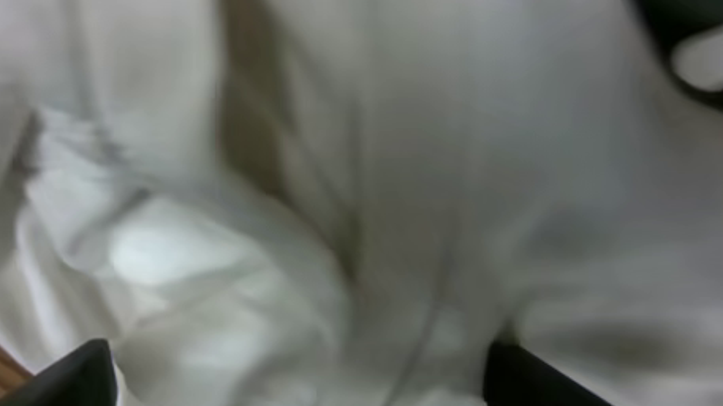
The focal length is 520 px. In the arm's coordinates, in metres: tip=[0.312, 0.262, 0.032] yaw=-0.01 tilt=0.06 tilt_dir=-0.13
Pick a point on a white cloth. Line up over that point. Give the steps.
White cloth: pixel (333, 180)
Going straight down, the gripper lands at: (306, 310)
Offset right in the image ≈ 0.006 m
Offset up in the image ≈ 0.028 m
Image right, in the arm's axes = (cos(yaw), sin(yaw)) = (cos(-0.01), sin(-0.01)) = (1.000, -0.010)
Image up, in the arm's axes = (-sin(yaw), cos(yaw)) = (0.010, 1.000)
Move = offset right × image right + offset up × image up = 0.006 × (1.000, -0.010) + 0.028 × (0.010, 1.000) = (0.006, 0.028) m
New position = tip + move = (0.312, 0.262) + (0.006, 0.028) = (0.318, 0.290) m
Distance to move = √(0.006² + 0.028²) = 0.029 m
Lined up before the move (within 0.02 m)? 0.029 ≥ 0.02, so no
